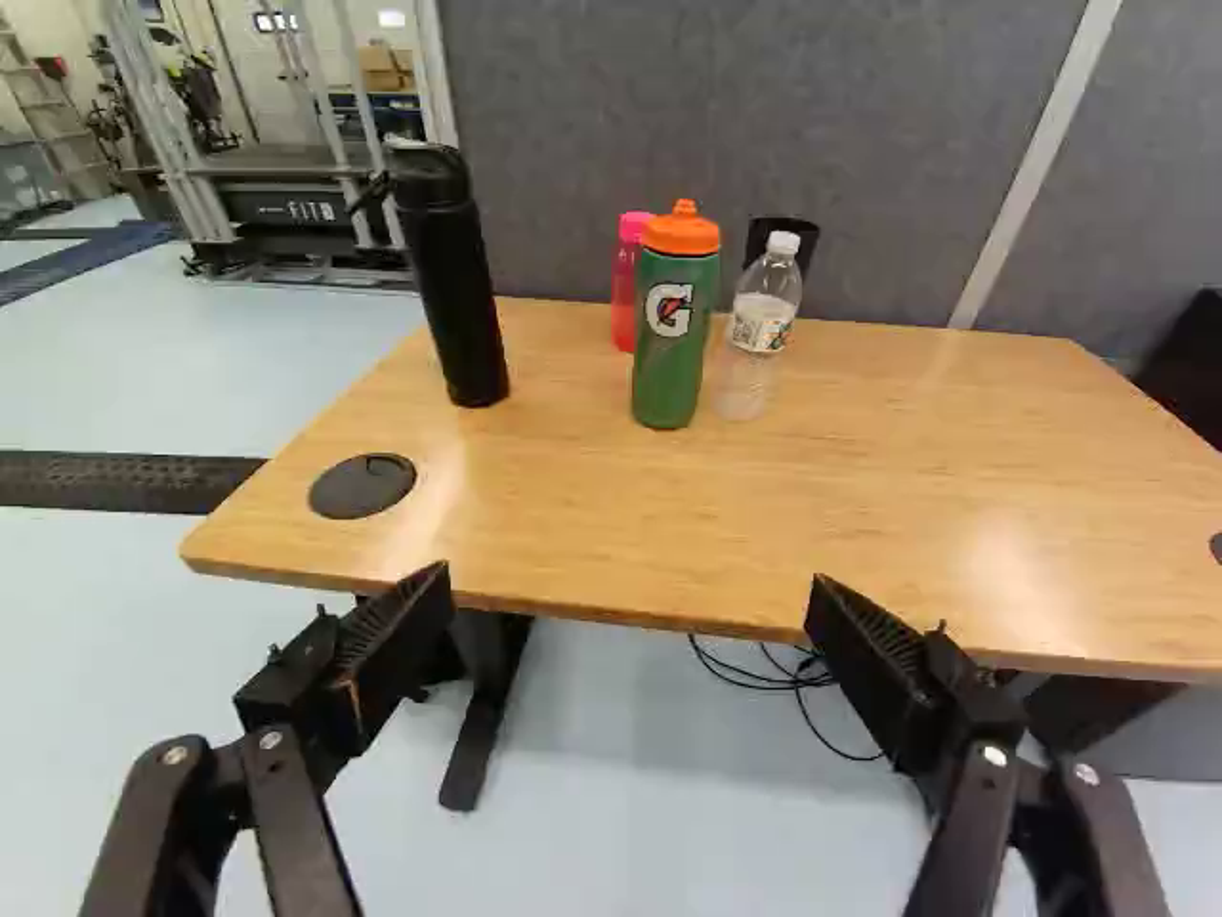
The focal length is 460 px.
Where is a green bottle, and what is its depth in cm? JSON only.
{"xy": [667, 373], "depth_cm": 46.1}
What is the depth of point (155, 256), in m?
3.022
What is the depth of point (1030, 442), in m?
0.509
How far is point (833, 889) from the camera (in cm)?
69.1
